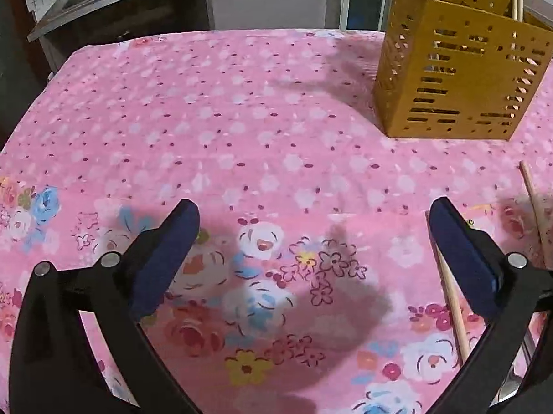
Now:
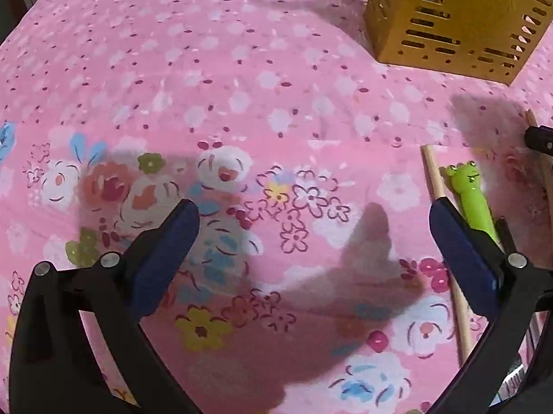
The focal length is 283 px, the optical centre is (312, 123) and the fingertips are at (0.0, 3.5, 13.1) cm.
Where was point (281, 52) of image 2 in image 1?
[302, 135]
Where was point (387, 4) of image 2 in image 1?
[393, 86]
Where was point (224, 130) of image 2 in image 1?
[259, 208]
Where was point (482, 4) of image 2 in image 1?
[476, 76]
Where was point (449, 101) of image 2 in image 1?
[451, 167]
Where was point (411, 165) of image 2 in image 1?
[416, 229]
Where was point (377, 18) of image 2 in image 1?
[384, 97]
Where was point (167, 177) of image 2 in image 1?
[213, 248]
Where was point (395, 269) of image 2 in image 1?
[405, 314]
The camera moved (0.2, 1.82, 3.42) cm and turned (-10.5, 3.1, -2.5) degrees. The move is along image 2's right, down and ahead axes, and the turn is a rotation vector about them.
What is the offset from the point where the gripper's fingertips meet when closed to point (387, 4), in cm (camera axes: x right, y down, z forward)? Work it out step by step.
In image 1: (393, 86)
Lens distortion: too large to triangulate
Estimated depth ~ 19.8 cm
Right of the camera ~ 5.8 cm
Down from the camera ~ -9.1 cm
Offset = (right, down, depth) - fingertips = (5.8, -9.1, 19.8) - (0.0, 3.5, 13.1) = (5.8, -12.6, 6.7) cm
If I closed now, would that point be between the fingertips? no
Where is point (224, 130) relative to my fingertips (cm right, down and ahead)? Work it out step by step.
In image 1: (259, 208)
Lens distortion: too large to triangulate
Estimated depth ~ 16.0 cm
Right of the camera = (x - centre x) * depth / focal length = (224 - 312) * 16.0 / 283 = -5.0 cm
Down from the camera = (y - centre y) * depth / focal length = (130 - 123) * 16.0 / 283 = 0.4 cm
Offset = (right, down, depth) - fingertips = (-5.0, 0.4, 16.0) - (0.0, 3.5, 13.1) = (-5.0, -3.1, 2.9) cm
If I closed now, would that point be between the fingertips? no
